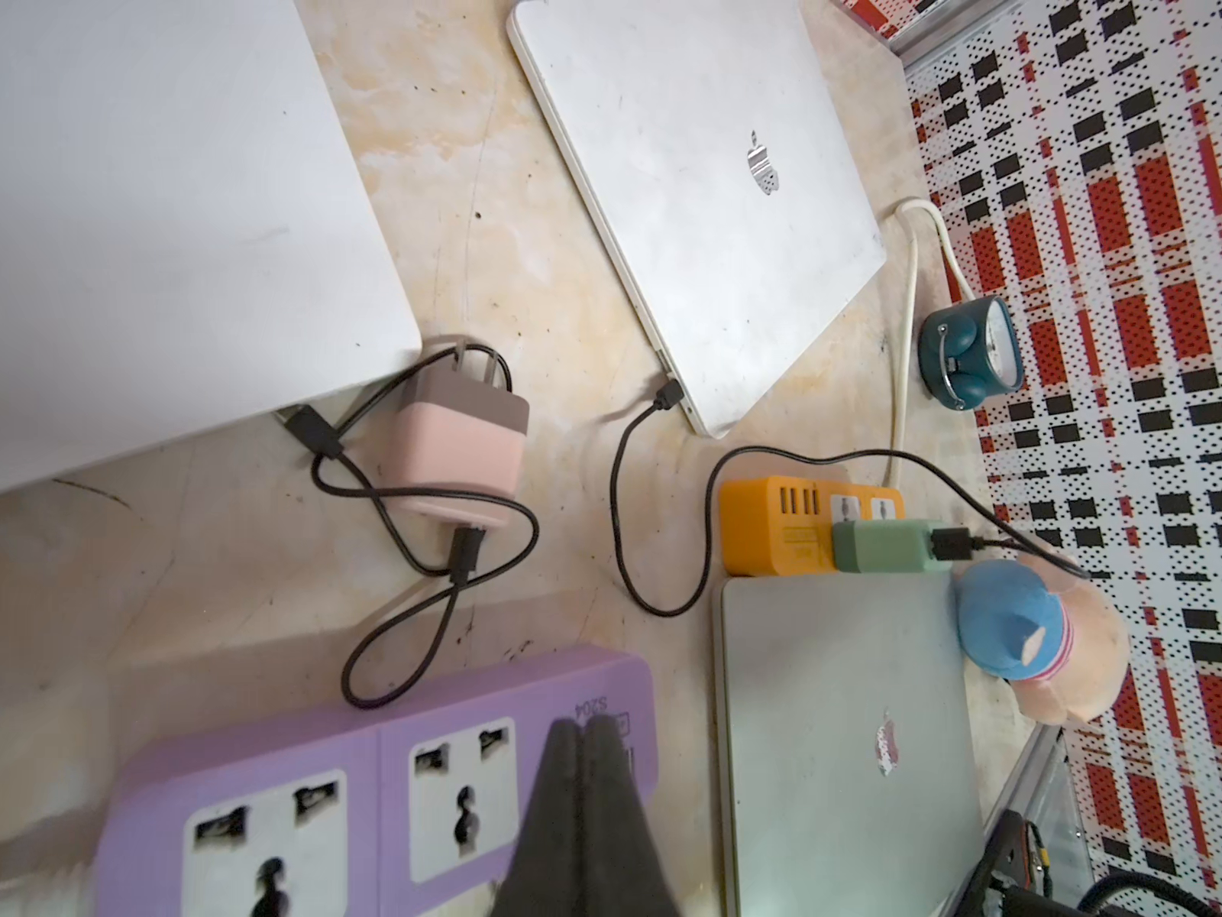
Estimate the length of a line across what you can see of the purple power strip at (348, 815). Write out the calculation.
Actual size ≈ 15.8 cm
Edges: (94, 875), (656, 744)
Size in the image = √((656 − 94)² + (875 − 744)²) = 577 px
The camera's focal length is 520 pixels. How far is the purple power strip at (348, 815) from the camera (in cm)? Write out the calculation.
Distance = focal length × actual size / size in the image = 520 × 15.8 / 577 = 14.2 cm
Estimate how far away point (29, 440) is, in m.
0.117
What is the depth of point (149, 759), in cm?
12.5
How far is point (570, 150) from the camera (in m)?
0.237
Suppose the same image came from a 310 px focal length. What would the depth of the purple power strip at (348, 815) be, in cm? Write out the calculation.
Distance = focal length × actual size / size in the image = 310 × 15.8 / 577 = 8.5 cm
